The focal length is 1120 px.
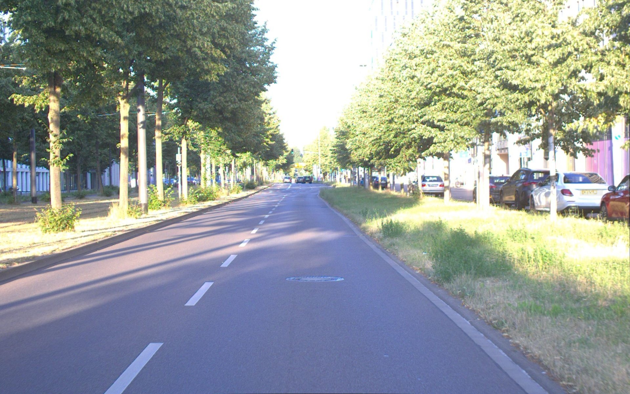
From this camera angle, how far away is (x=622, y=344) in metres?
8.92

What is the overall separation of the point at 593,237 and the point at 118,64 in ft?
43.6

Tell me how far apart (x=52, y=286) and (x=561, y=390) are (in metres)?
9.82

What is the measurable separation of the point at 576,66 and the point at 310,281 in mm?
6022

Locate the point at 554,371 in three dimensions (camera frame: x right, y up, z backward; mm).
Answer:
(1820, -1332, -8464)

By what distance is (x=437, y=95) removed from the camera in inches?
1495

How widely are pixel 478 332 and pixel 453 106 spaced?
90.8 ft

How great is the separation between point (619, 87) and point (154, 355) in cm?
954

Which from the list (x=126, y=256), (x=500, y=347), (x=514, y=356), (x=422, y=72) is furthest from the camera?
(x=422, y=72)

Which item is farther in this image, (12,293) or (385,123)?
(385,123)

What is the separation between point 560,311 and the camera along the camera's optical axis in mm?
11211

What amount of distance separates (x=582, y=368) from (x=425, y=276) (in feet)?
28.3

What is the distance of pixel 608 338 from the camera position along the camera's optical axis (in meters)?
9.31

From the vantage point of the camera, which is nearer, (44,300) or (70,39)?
(44,300)

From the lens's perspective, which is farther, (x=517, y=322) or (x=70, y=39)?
(x=70, y=39)

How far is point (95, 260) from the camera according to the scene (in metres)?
20.9

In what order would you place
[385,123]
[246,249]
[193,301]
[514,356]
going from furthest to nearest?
[385,123], [246,249], [193,301], [514,356]

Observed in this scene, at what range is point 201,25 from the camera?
29.5 metres

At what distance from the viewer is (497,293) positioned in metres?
12.9

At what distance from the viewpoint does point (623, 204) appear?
28.7 m

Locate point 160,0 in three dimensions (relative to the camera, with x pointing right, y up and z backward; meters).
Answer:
(-3.55, 4.44, -26.17)

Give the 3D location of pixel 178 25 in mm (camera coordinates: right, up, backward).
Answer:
(-3418, 4246, -28623)

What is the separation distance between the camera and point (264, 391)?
26.4 ft
